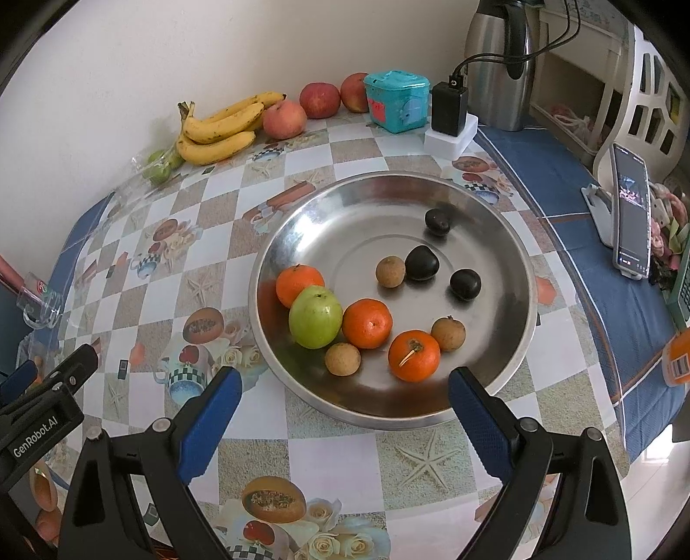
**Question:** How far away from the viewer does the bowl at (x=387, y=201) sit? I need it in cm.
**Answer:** The camera is 26.9 cm from the bowl at (x=387, y=201).

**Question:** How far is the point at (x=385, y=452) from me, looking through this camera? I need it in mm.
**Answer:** I'd estimate 159 mm.

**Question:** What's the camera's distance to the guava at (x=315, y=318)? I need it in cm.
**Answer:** Looks like 17.3 cm.

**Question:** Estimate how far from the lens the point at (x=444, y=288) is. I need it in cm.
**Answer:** About 22.0 cm from the camera.

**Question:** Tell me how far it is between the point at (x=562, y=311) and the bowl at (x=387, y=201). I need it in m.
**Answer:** Estimated: 0.209 m.

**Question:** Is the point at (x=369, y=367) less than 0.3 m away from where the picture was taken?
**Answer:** yes

